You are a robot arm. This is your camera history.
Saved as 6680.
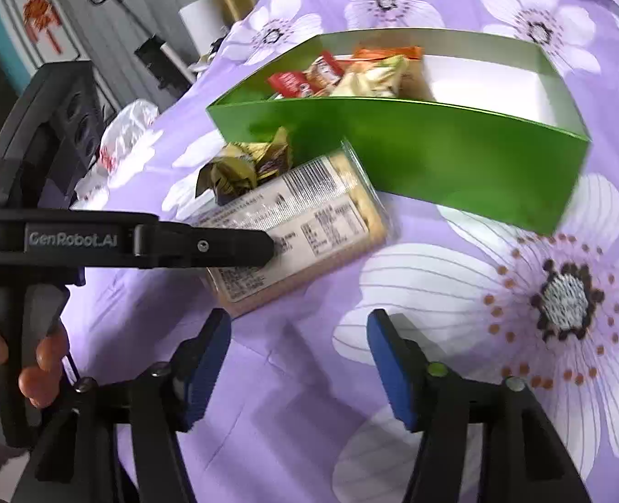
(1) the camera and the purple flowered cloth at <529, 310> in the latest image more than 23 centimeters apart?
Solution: No.
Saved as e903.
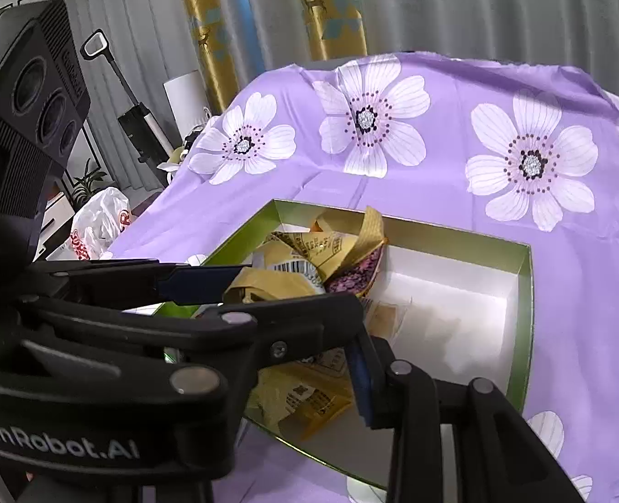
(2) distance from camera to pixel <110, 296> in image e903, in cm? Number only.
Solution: 9.3
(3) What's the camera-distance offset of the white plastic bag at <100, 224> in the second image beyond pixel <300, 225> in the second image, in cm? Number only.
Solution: 34.6
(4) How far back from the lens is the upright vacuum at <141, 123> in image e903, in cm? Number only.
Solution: 103.3
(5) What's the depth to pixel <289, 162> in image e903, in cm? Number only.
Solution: 54.5
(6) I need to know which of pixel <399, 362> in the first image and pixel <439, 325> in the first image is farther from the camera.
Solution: pixel <439, 325> in the first image
